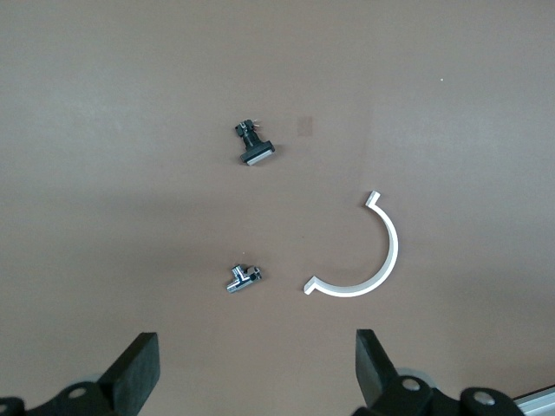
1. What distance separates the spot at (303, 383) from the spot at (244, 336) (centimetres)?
approximately 13.1 centimetres
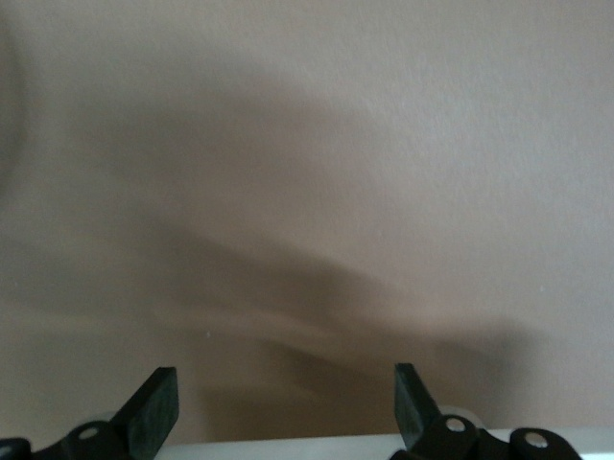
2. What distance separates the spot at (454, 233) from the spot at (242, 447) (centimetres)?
approximately 14.3 centimetres
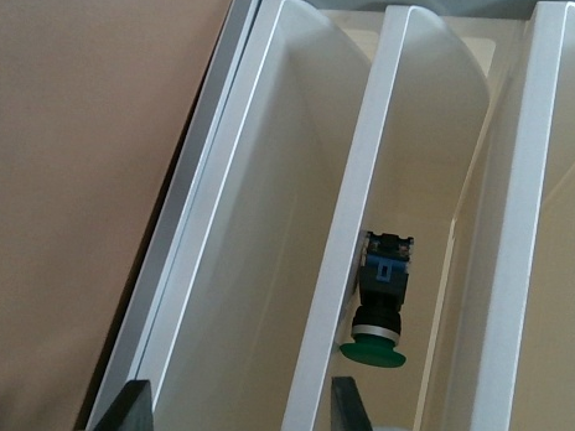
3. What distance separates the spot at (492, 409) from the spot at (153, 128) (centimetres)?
approximately 17.0 centimetres
